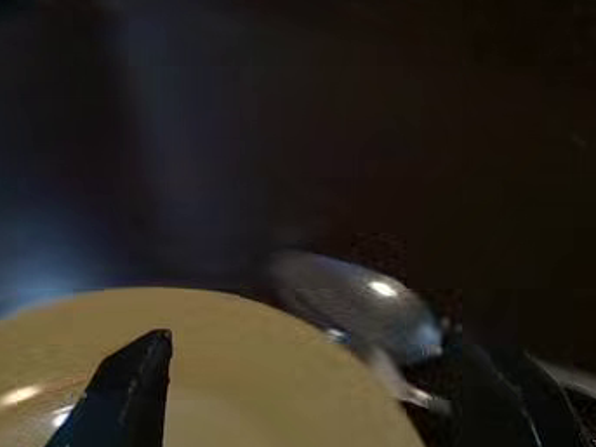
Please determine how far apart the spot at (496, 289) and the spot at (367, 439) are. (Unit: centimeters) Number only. 10.9
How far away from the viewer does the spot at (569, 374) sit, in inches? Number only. 9.4
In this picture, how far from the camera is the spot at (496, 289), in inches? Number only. 11.2
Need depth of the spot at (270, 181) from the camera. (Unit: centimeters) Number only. 36.2
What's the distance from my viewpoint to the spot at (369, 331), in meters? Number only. 0.251
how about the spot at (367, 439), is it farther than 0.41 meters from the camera no
